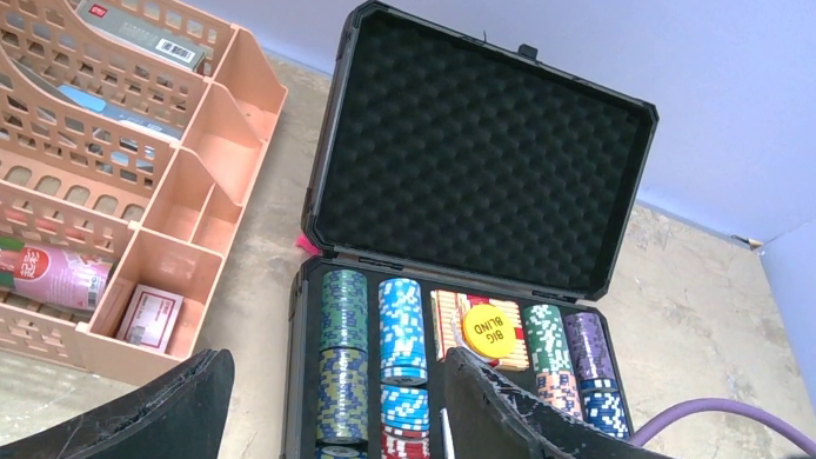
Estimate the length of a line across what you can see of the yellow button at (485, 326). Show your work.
Physical size: about 4.9 cm
Edge pixels: (474, 306), (502, 356)
Size in the image = sqrt((502 - 474)^2 + (356 - 306)^2) = 57 px
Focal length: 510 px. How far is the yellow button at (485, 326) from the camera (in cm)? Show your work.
Distance = focal length * physical size / size in the image = 510 * 4.9 / 57 = 43.8 cm
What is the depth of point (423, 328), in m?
0.44
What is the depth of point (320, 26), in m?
0.59
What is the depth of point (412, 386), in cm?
41.3
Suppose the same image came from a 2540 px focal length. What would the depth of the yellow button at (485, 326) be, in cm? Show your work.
Distance = focal length * physical size / size in the image = 2540 * 4.9 / 57 = 218.4 cm
